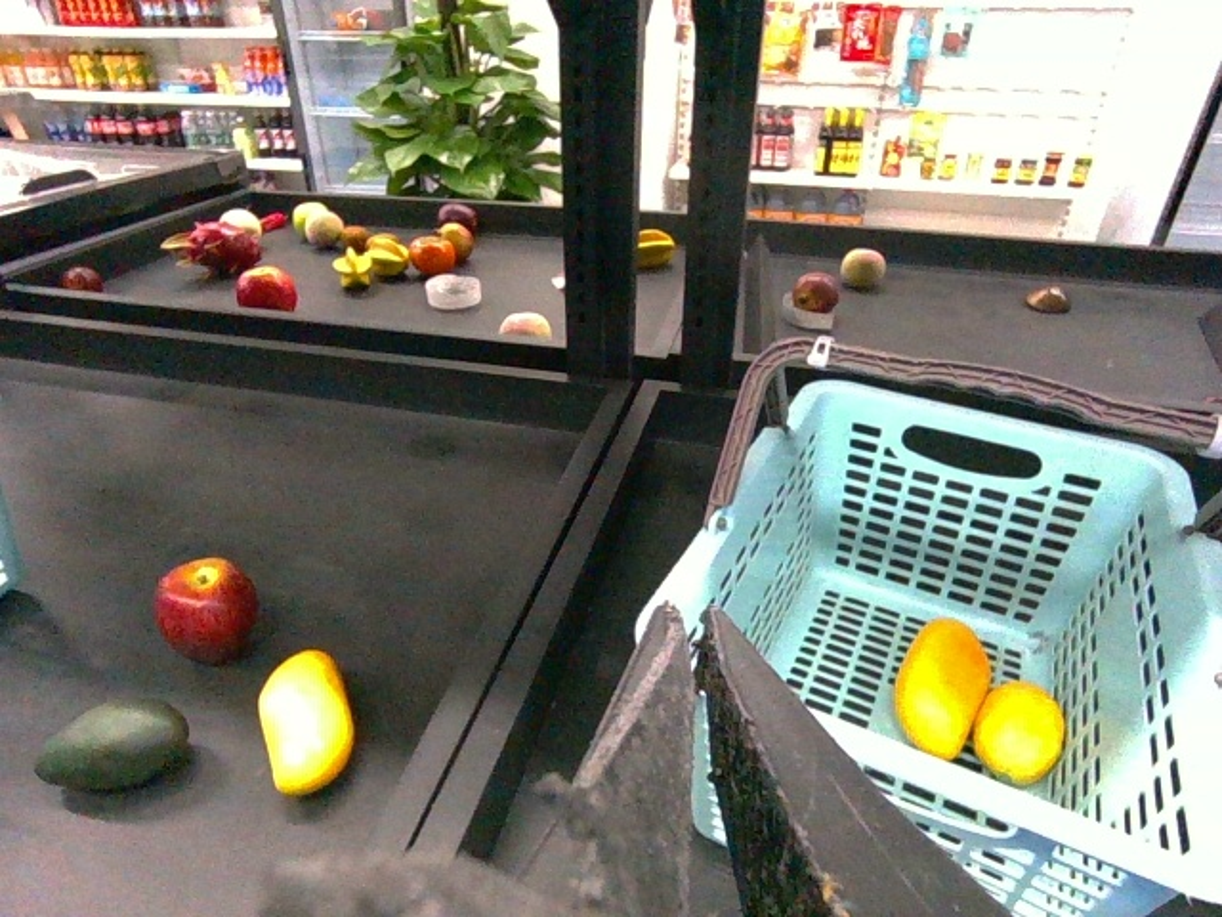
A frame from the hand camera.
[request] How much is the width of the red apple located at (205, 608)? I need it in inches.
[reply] 3.1
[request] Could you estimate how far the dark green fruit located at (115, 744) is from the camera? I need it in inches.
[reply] 20.3
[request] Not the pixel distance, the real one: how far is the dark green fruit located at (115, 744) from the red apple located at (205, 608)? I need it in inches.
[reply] 4.5
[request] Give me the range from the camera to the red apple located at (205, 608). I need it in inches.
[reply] 23.5
